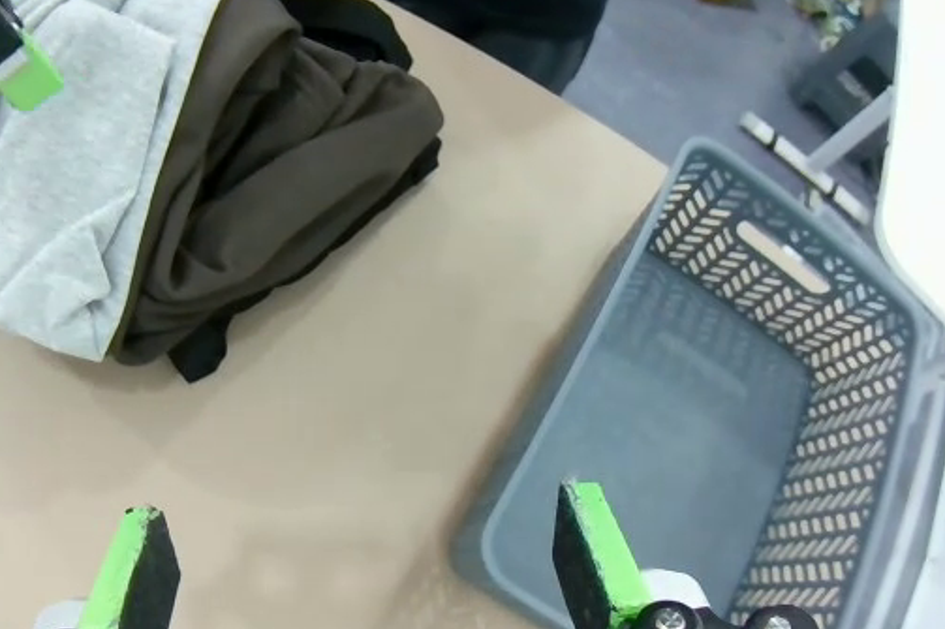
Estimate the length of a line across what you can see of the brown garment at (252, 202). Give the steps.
Real size: about 19.9 cm
Endpoints: (166, 352), (339, 52)
Size in the image = sqrt((339 - 166)^2 + (352 - 52)^2) = 346 px
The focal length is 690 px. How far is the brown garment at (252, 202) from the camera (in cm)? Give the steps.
Depth = focal length * real size / size in the image = 690 * 19.9 / 346 = 39.7 cm
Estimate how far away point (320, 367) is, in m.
0.44
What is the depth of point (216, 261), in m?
0.33
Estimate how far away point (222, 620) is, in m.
0.38
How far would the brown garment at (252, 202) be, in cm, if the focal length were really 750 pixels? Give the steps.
Depth = focal length * real size / size in the image = 750 * 19.9 / 346 = 43.1 cm
